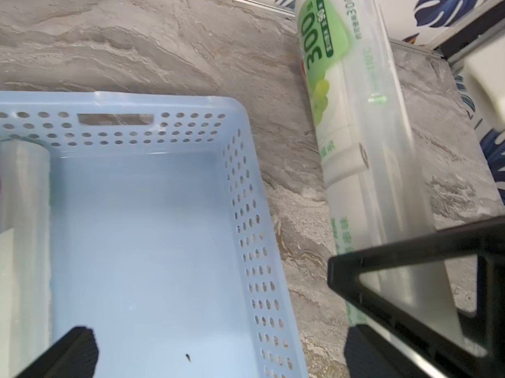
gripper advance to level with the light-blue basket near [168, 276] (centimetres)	15.2
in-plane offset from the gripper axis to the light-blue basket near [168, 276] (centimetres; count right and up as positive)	-5.4, -11.6
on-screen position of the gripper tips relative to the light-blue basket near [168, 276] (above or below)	below
